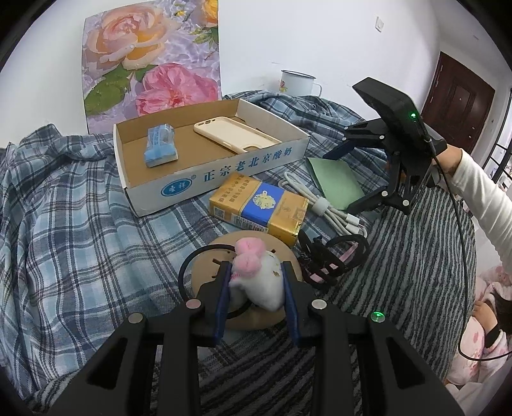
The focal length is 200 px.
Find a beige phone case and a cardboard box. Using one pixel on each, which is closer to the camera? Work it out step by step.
Beige phone case: pixel (226, 132), depth ≈ 30.1 cm
Cardboard box: pixel (246, 203), depth ≈ 17.8 cm
Comparison: 17.8 < 30.1
Answer: cardboard box
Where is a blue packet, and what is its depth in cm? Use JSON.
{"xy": [160, 150], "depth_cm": 21.0}
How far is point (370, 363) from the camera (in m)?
0.045
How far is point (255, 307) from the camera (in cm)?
11.4
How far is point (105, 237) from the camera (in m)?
0.150
